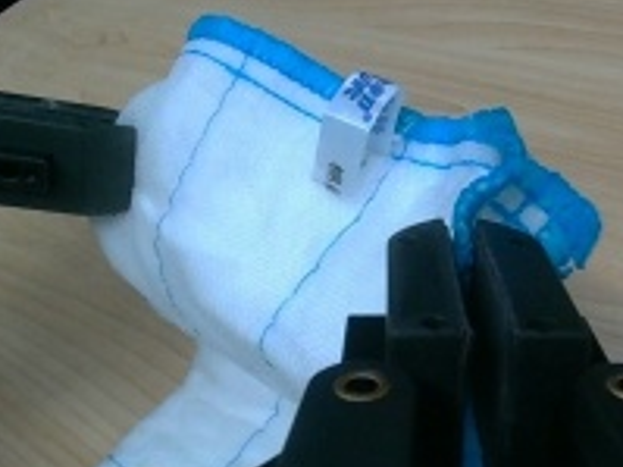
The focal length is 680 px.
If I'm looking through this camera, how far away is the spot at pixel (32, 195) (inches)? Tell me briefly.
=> Estimated at 7 in.
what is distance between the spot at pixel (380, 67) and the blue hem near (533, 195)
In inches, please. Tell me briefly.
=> Roughly 10 in.
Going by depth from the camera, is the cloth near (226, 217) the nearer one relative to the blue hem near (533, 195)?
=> no
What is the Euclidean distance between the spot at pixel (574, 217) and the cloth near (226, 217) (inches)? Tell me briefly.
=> 3 in
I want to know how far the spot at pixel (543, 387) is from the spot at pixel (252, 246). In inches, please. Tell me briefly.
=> The distance is about 3 in.
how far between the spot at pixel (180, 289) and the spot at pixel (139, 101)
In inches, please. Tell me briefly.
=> ~2 in
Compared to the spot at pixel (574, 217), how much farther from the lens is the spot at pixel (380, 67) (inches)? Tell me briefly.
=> Estimated 9 in.
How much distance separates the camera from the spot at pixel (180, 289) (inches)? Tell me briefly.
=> Its depth is about 6 in.
